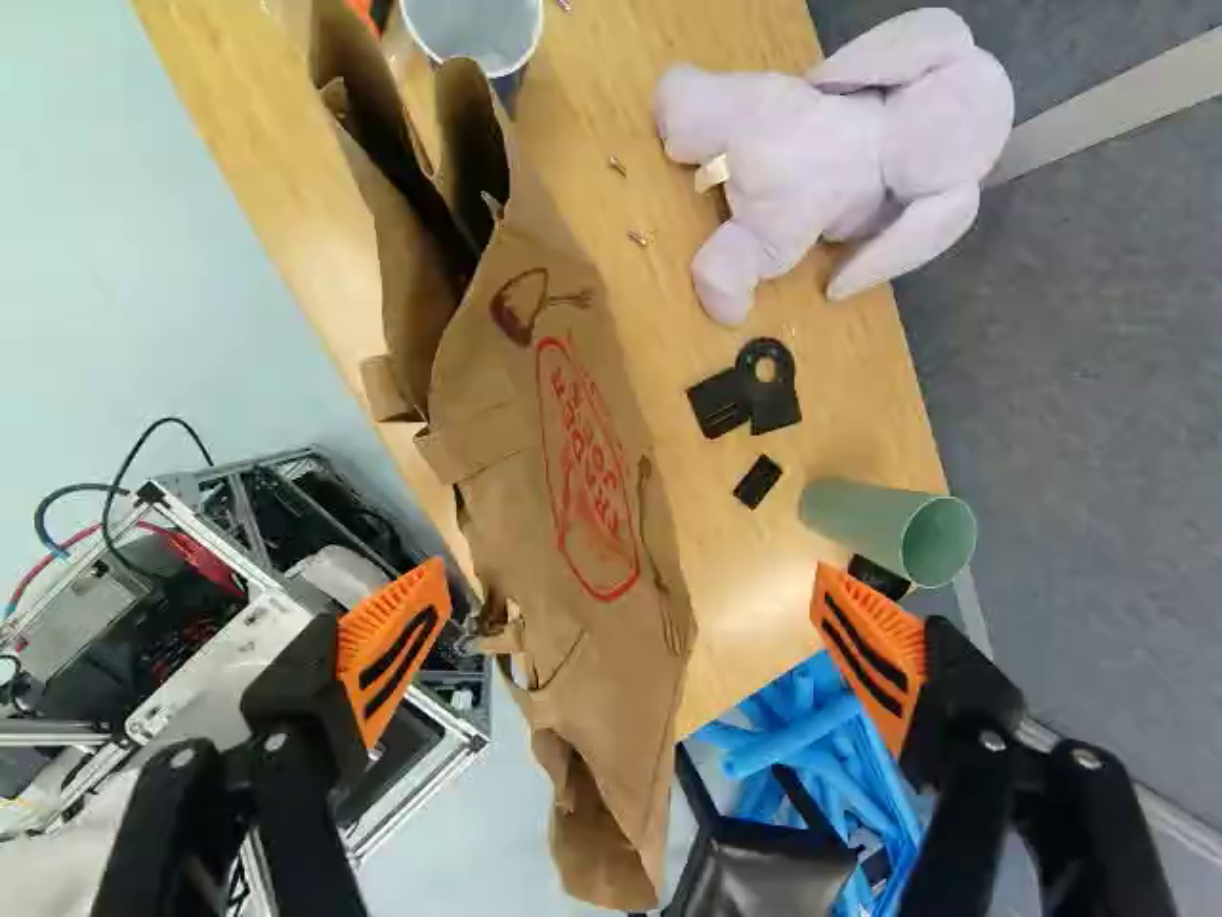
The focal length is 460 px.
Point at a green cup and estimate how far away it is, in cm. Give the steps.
Location: (894, 532)
Edges: (869, 559), (904, 489)
Span in pixels = √((904 − 869)² + (559 − 489)²) = 78 px
True span ≈ 7.6 cm
Depth = focal length × true span ÷ span in pixels = 460 × 7.6 ÷ 78 = 44.8 cm
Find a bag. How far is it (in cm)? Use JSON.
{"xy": [556, 421], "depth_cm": 29.1}
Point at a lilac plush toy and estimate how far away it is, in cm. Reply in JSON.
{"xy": [848, 144], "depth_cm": 38.0}
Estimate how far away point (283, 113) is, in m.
0.375
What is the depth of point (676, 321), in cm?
49.2
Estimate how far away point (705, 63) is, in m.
0.469
